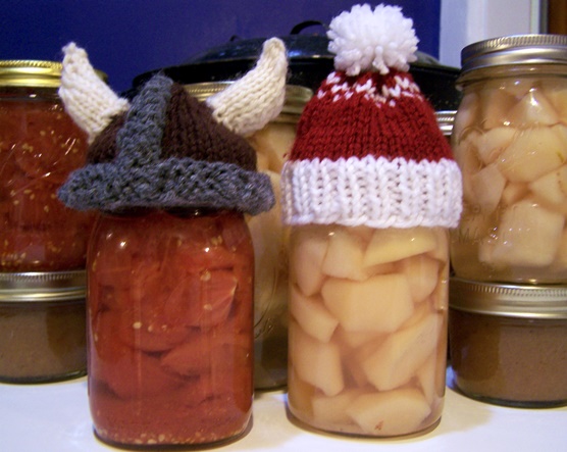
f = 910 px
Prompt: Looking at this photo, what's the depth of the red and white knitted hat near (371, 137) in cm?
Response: 52.9

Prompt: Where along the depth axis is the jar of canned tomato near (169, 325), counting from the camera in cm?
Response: 51.8

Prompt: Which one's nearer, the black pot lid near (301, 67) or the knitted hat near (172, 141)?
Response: knitted hat

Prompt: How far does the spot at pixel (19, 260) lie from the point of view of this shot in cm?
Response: 65.5

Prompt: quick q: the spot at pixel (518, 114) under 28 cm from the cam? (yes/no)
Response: no

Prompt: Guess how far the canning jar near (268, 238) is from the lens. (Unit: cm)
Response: 62.0

